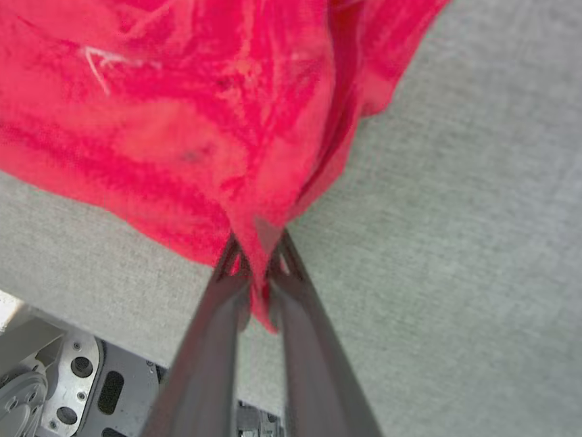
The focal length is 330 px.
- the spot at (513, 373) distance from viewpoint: 124 mm
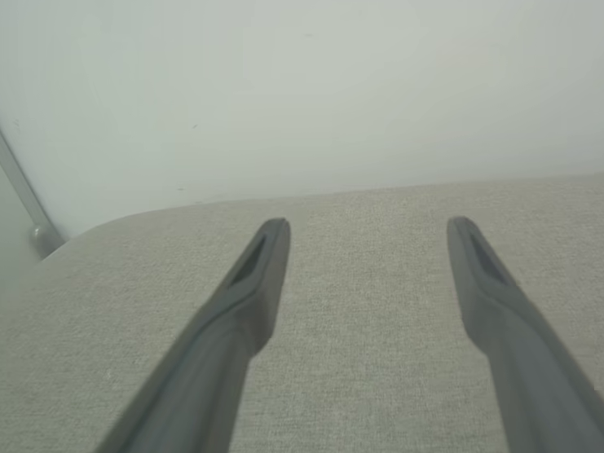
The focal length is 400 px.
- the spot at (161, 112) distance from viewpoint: 700 mm
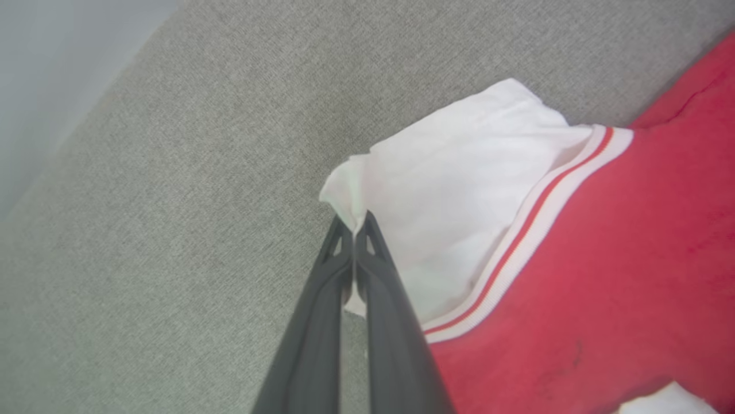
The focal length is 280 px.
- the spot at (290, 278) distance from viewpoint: 152 mm
